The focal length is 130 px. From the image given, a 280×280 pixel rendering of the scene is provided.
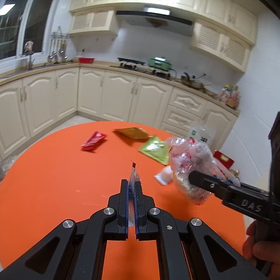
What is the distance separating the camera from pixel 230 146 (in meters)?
1.294

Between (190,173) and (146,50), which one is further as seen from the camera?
(146,50)

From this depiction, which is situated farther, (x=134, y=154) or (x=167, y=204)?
(x=134, y=154)

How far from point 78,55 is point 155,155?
2.613 meters

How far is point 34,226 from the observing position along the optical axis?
0.552 feet

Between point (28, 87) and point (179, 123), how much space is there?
1.753 meters

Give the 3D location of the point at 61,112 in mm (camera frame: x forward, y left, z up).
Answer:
(1628, 1048, 393)

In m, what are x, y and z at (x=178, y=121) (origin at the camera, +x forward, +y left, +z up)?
(1.658, -0.484, 0.226)

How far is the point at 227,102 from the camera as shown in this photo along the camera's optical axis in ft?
4.587

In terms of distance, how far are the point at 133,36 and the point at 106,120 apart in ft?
4.699

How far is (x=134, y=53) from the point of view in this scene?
6.113ft

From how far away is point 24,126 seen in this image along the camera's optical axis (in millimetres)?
1076

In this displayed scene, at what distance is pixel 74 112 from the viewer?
1913mm

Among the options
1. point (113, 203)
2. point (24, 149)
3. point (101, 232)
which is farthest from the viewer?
point (24, 149)

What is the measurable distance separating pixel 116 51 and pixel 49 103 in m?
1.363

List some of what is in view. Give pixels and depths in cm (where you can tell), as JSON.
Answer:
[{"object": "small white packet", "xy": [163, 175], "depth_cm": 37.7}, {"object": "green packet", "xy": [155, 149], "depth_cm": 48.1}, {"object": "red packet", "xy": [93, 142], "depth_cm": 43.0}, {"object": "brown packet", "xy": [131, 133], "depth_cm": 50.7}, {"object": "thin white printed wrapper", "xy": [133, 175]}]

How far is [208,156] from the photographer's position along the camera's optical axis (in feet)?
0.627

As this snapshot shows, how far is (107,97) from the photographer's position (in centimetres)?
178.6
